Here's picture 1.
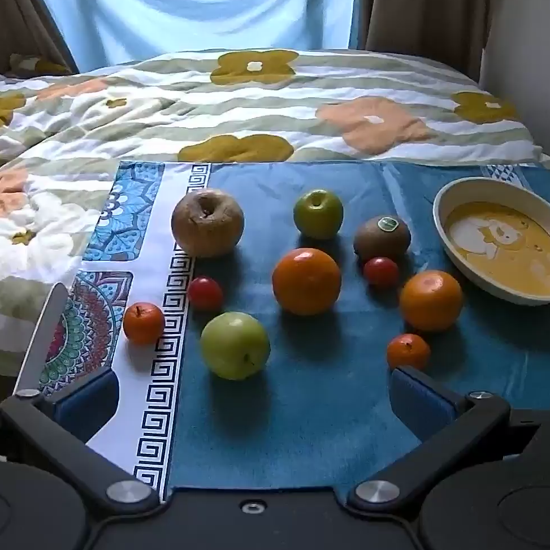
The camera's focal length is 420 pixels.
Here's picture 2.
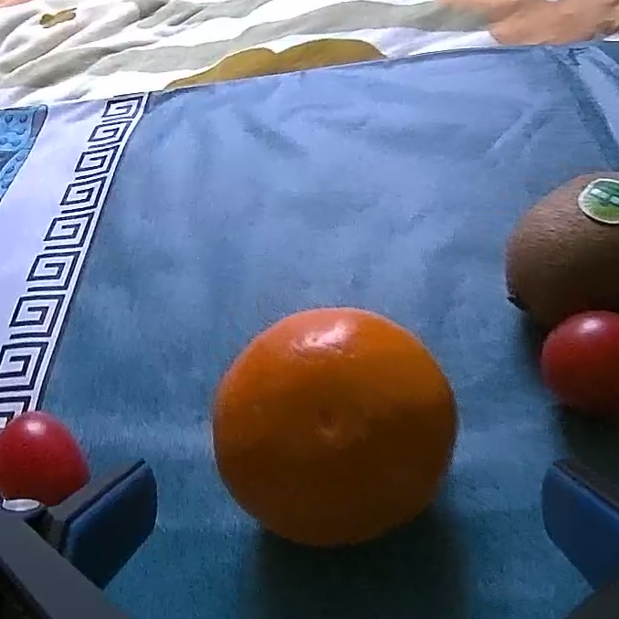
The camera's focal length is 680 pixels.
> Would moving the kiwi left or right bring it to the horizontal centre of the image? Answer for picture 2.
left
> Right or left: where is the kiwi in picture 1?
right
